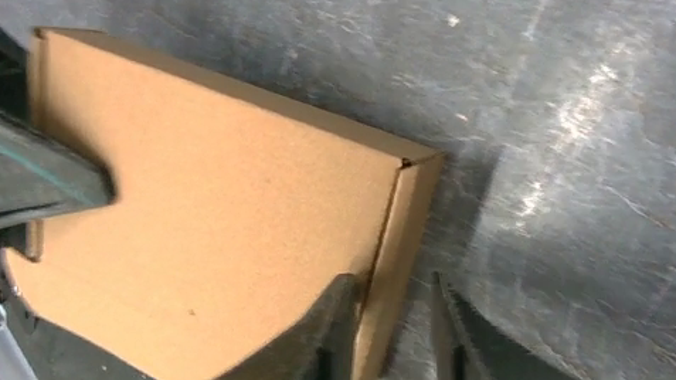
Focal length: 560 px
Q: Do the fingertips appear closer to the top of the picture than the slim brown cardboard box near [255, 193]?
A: No.
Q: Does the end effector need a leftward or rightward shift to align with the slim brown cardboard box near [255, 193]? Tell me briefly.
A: Left!
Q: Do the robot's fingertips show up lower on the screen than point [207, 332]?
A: No.
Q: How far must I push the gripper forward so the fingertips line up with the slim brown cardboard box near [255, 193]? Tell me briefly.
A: Around 2.5 centimeters to go.
